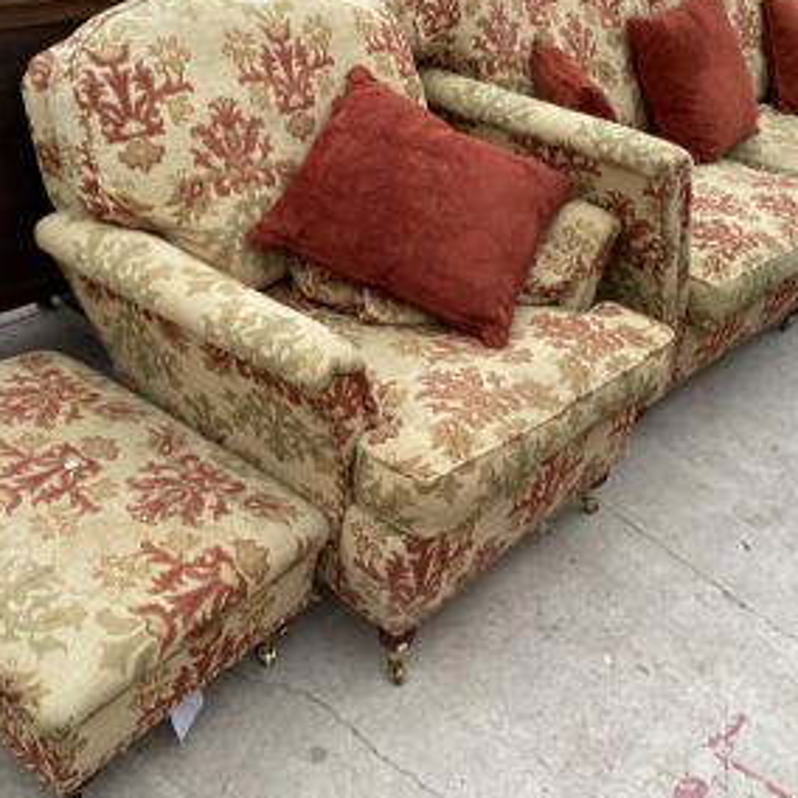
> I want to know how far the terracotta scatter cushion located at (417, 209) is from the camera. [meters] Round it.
It's about 2.01 meters away.
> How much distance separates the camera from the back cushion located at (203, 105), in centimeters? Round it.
I'd estimate 197 centimeters.
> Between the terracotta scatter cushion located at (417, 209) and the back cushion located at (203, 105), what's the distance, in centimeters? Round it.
Close to 35 centimeters.
